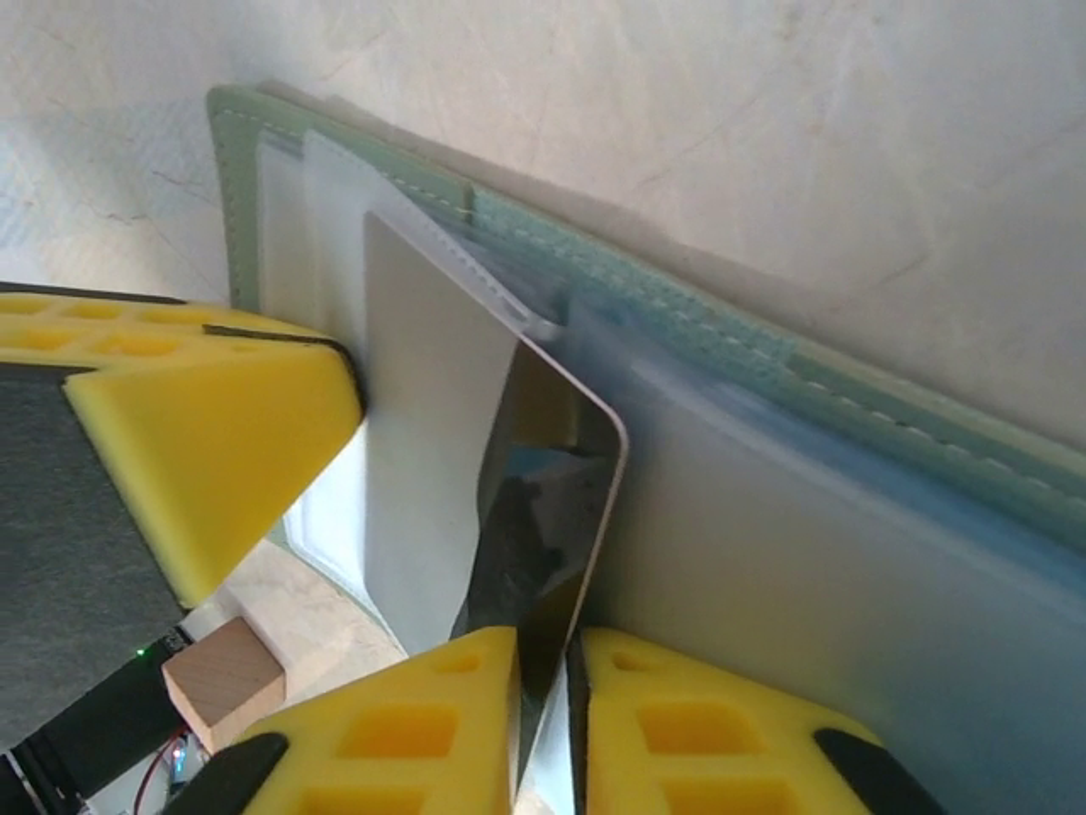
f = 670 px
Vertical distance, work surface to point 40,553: 5.5 cm.
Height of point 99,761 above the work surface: 5.5 cm.
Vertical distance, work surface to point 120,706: 3.8 cm.
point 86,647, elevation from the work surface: 5.5 cm.
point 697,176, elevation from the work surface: 0.0 cm.
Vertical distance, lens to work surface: 6.2 cm.
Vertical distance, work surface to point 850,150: 0.0 cm.
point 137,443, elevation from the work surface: 4.1 cm.
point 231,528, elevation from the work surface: 3.5 cm.
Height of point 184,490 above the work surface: 3.9 cm.
